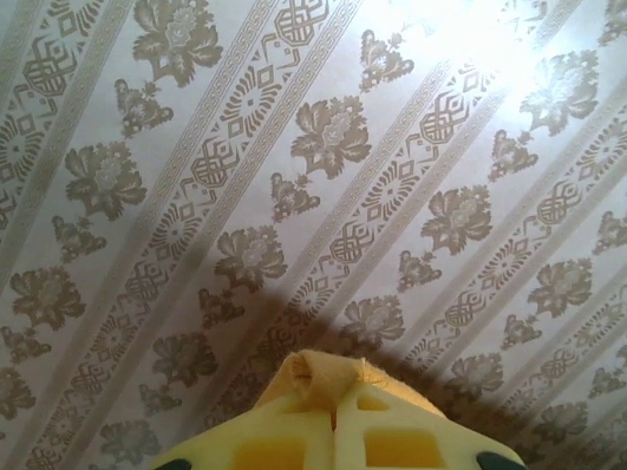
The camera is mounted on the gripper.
Of the spot at pixel x=577, y=334 and the spot at pixel x=552, y=31, the camera is closer to the spot at pixel x=552, y=31.
Of the spot at pixel x=291, y=32 and the spot at pixel x=527, y=217, the one sitting further away is the spot at pixel x=527, y=217.
Of the spot at pixel x=214, y=282 and the spot at pixel x=510, y=73, nearest the camera position is the spot at pixel x=510, y=73.
